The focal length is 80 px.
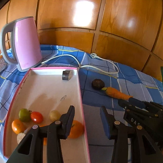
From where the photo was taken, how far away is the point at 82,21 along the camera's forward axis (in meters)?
0.32

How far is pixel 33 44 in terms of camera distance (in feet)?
0.83

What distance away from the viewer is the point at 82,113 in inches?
5.90

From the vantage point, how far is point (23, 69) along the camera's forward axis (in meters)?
0.27

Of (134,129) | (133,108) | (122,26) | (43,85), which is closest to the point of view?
(134,129)

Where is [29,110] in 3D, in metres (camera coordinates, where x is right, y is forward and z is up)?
(-0.126, 0.143, -0.066)

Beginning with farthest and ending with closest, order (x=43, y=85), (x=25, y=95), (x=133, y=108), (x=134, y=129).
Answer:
(x=43, y=85) → (x=25, y=95) → (x=133, y=108) → (x=134, y=129)

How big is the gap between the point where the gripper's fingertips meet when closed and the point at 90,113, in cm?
7.0

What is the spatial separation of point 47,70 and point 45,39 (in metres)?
0.29

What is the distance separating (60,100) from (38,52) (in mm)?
253

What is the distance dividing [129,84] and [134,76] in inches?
3.28

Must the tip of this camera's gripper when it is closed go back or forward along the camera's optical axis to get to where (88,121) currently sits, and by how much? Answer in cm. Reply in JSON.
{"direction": "forward", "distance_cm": 3.8}

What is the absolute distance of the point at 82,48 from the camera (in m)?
0.42

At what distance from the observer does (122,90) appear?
0.848 ft

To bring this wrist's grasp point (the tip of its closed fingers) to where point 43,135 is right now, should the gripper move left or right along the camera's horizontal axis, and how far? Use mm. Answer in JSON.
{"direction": "left", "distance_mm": 51}

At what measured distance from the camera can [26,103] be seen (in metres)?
0.17

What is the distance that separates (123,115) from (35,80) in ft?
1.02

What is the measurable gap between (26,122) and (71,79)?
0.19 meters

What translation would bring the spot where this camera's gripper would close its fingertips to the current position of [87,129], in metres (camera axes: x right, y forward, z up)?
(0.004, 0.024, -0.063)

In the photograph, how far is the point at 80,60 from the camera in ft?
1.24

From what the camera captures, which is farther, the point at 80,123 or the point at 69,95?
the point at 69,95

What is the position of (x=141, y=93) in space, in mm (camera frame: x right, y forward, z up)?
(264, 257, -49)

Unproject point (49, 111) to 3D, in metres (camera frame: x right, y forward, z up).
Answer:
(-0.082, 0.170, -0.072)

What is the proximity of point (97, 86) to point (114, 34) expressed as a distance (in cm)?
31.7

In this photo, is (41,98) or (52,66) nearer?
(41,98)

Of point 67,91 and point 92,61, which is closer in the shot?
point 67,91

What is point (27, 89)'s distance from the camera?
20.4 cm
